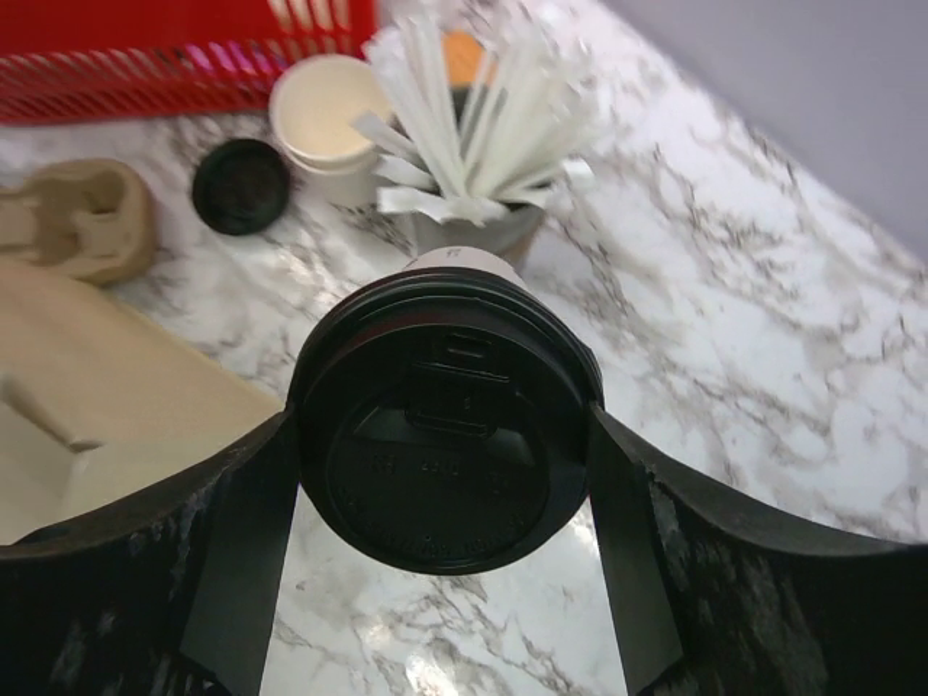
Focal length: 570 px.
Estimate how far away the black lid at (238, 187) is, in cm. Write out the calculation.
Physical size ≈ 8.9 cm
Opposite edges: (193, 187), (289, 187)
Size in the image = 289 - 193 = 96 px
Distance = focal length × physical size / size in the image = 570 × 8.9 / 96 = 52.8 cm
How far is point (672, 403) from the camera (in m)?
0.50
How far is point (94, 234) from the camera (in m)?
0.51
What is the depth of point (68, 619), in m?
0.06
